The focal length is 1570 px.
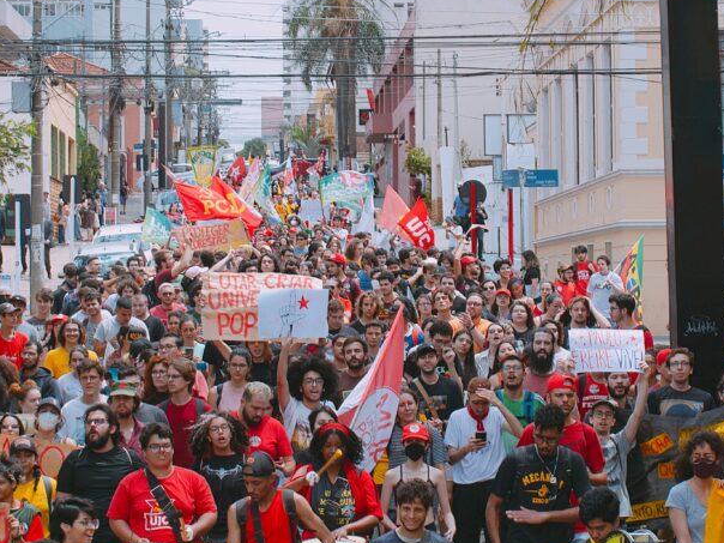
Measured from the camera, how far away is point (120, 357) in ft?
47.1

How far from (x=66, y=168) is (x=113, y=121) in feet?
33.7

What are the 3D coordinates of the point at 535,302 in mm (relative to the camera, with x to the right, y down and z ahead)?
(2264, 410, 20748)

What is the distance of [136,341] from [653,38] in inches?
756

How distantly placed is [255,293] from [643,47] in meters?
19.1

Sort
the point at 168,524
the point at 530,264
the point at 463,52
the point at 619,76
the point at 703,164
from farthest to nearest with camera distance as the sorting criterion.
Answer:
the point at 463,52, the point at 619,76, the point at 530,264, the point at 703,164, the point at 168,524

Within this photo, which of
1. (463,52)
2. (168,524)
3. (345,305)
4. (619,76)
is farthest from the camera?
(463,52)

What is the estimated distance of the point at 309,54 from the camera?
78198mm

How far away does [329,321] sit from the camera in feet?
51.7

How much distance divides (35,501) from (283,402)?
314cm

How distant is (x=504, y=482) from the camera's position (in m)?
9.80

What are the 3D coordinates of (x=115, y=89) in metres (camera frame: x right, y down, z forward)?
(-9.71, -7.19, 61.41)

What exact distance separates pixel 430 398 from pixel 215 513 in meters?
2.99

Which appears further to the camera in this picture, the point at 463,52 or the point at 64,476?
the point at 463,52

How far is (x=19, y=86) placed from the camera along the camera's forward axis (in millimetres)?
49840

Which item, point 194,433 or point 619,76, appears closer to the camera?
point 194,433

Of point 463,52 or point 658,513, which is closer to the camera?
point 658,513

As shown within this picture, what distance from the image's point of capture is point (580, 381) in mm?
12814

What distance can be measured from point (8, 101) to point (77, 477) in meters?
39.3

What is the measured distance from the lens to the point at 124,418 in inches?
417

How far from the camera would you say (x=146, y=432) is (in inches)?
363

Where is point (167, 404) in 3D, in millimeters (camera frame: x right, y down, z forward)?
(-1439, 984, 11512)

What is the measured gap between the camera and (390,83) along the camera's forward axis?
79650 mm
